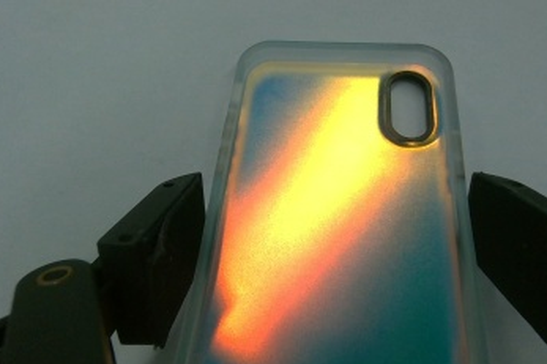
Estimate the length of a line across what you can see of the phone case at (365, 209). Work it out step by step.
Actual size: about 6.7 cm
Edge pixels: (208, 209), (465, 209)
Size in pixels = 465 - 208 = 257 px
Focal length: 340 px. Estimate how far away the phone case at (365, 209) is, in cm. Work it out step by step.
Depth = focal length * actual size / size in pixels = 340 * 6.7 / 257 = 8.9 cm
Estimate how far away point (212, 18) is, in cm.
14.5
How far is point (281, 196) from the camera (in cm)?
9.3
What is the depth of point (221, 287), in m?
0.082
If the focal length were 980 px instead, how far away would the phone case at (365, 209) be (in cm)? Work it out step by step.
Depth = focal length * actual size / size in pixels = 980 * 6.7 / 257 = 25.5 cm
